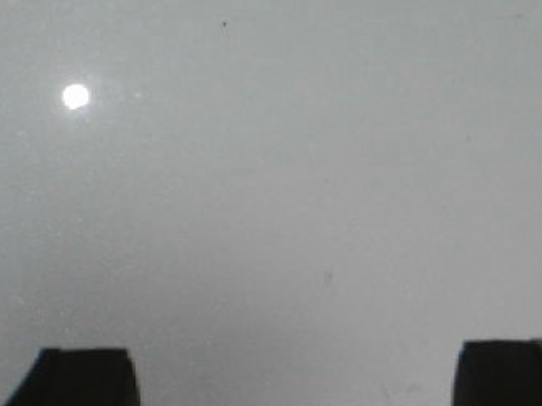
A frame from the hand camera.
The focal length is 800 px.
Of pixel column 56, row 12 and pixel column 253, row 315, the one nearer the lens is pixel column 253, row 315.
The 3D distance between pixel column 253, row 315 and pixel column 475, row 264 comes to 0.11 meters.
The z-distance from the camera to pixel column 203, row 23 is 0.43 meters.
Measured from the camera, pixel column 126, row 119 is 0.41 meters away.
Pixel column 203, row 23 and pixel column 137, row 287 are 0.15 meters apart.
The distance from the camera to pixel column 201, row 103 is 0.41 meters.
